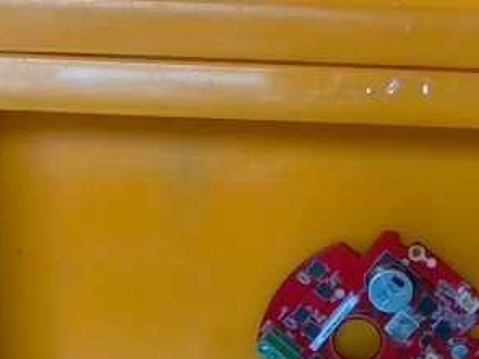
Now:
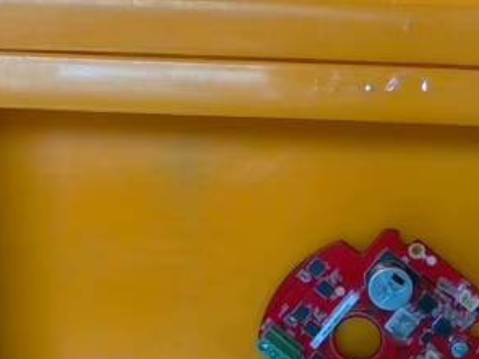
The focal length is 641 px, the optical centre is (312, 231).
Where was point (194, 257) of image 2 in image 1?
[193, 259]
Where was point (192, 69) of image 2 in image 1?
[192, 71]
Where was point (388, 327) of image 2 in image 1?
[388, 329]
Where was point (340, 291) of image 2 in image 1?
[339, 293]
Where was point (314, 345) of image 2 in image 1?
[313, 347]
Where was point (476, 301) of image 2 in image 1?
[476, 303]
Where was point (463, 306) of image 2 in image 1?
[463, 308]
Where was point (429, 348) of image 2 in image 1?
[429, 350]
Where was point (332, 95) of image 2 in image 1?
[332, 97]
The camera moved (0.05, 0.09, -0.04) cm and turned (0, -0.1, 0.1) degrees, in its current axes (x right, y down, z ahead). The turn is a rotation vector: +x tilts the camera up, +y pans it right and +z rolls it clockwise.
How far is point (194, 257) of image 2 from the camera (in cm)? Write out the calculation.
Match in image 1: (193, 259)
Lens distortion: small
With the camera's turn undone = (193, 259) rotated by (0, 0.1, -0.1) degrees = (194, 259)
Shift in y = 259 - 257 = 2 px, too small to triangulate
Depth ~ 25.3 cm
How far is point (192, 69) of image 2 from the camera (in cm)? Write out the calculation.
Match in image 1: (192, 71)
Lens distortion: small
With the camera's turn undone = (192, 71) rotated by (0, 0.1, -0.1) degrees = (193, 71)
Shift in y = 71 - 69 = 2 px, too small to triangulate
Depth ~ 17.4 cm
